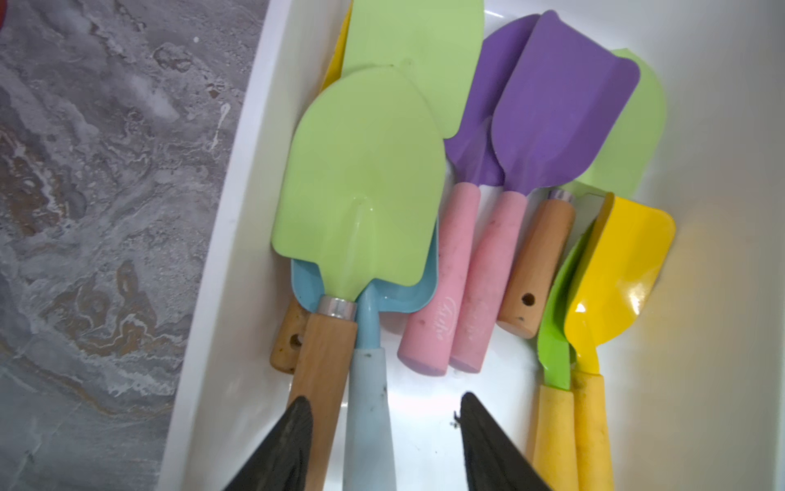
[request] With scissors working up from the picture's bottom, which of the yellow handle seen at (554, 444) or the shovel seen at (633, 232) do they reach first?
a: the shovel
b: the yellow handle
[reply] b
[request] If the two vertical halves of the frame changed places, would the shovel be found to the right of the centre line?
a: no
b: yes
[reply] a
